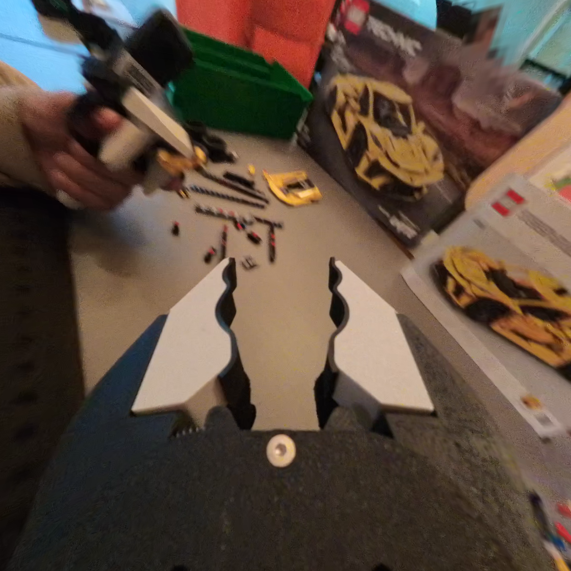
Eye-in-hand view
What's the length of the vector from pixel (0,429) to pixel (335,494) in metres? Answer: approx 0.208 metres
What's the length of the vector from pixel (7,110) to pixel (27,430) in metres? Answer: approx 0.250 metres
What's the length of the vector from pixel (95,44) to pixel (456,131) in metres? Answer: approx 0.759 metres
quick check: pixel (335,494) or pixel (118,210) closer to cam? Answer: Pixel (335,494) is closer.
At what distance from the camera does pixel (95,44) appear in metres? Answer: 0.527 metres, roughly.
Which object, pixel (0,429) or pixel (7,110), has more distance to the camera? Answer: Pixel (7,110) sits farther back.
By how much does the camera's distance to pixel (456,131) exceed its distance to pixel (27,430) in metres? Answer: Estimated 0.231 metres.
